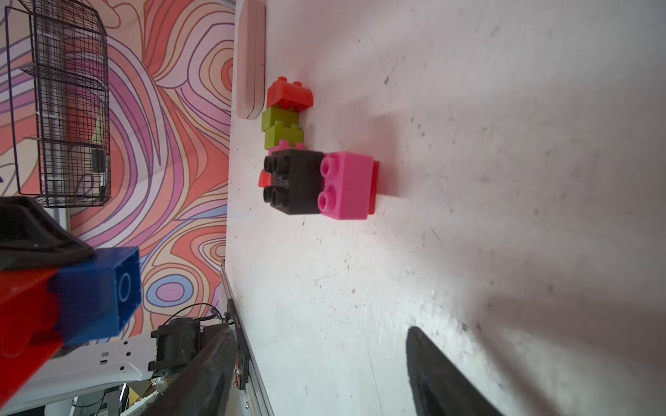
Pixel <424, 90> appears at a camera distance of 11.7 cm.
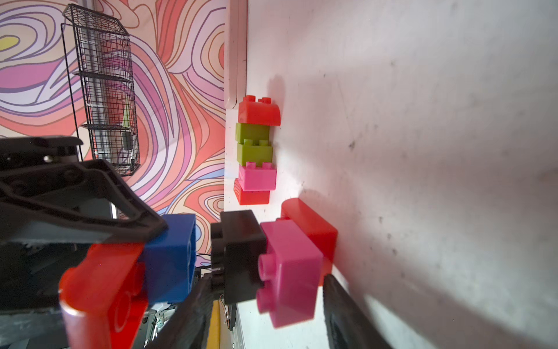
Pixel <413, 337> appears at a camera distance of 6.7 cm.
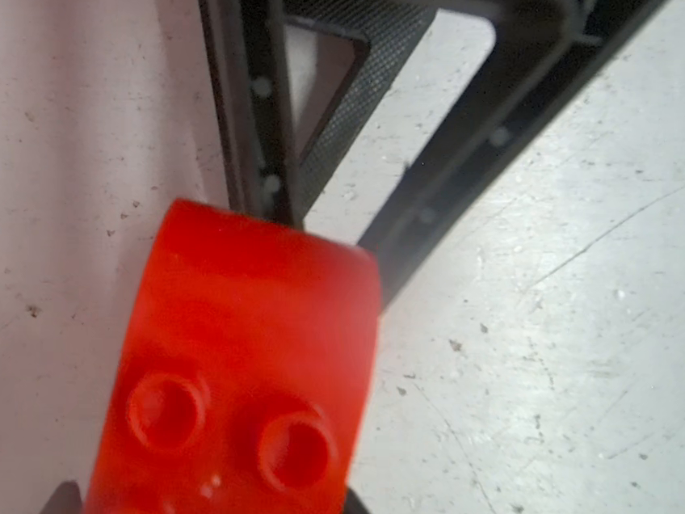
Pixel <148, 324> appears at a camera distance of 7.1 cm.
